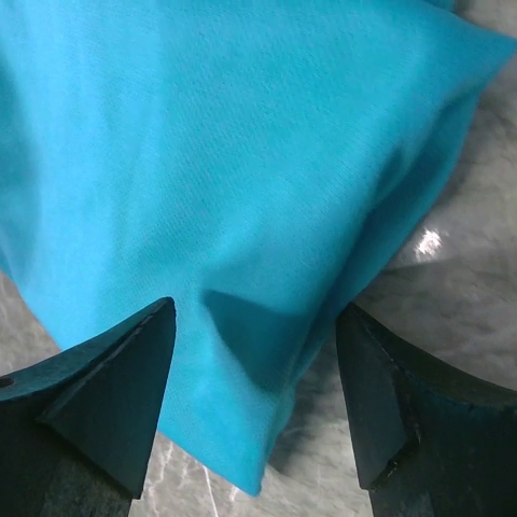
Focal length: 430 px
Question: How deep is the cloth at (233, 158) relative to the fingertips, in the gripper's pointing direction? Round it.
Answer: 2 centimeters

